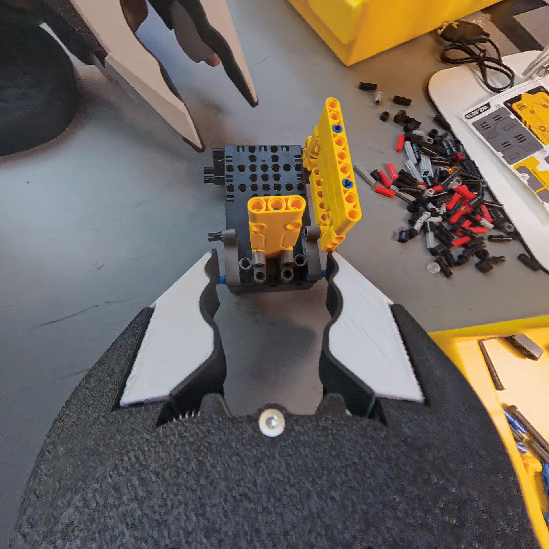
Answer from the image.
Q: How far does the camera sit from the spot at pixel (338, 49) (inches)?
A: Approximately 8.7 inches
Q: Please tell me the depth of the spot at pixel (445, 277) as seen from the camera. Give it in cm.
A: Approximately 17.7 centimeters
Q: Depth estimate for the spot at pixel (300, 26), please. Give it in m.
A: Approximately 0.238 meters
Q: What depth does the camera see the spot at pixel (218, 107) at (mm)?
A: Approximately 204 millimeters
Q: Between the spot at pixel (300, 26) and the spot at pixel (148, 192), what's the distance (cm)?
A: Approximately 23.7 centimeters
